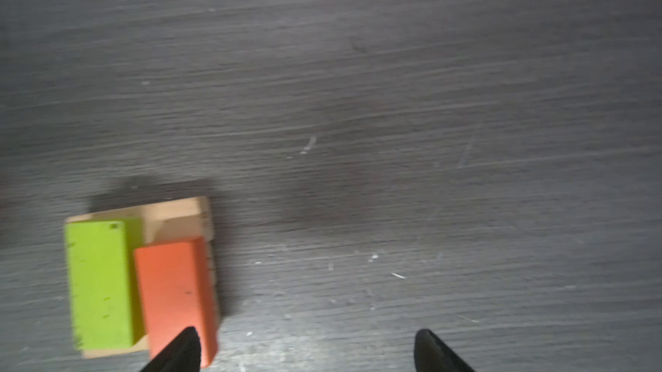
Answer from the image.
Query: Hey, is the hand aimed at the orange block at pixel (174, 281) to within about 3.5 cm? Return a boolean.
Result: False
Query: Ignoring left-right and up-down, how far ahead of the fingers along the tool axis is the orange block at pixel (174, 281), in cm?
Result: Roughly 3.1 cm.
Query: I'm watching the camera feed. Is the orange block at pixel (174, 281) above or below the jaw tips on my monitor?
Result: Above.
